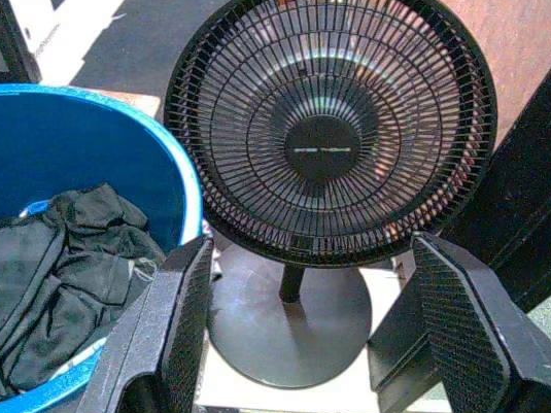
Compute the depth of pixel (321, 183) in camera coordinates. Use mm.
464
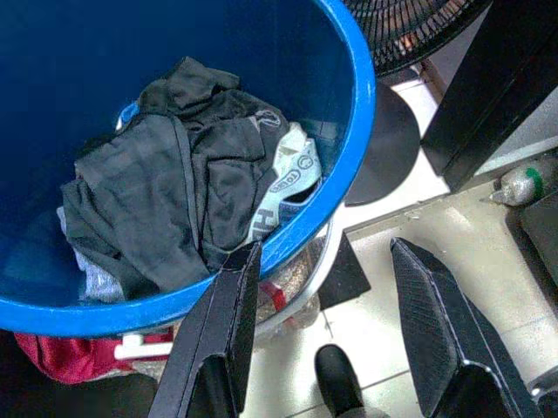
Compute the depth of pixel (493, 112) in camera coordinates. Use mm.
547
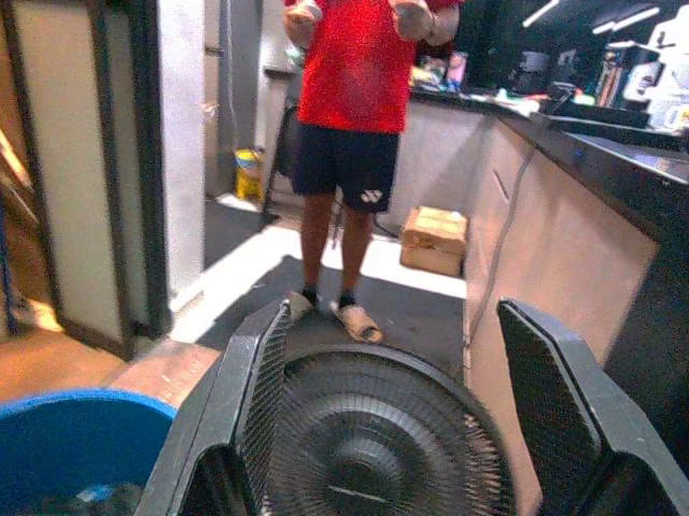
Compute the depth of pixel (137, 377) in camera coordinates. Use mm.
1178
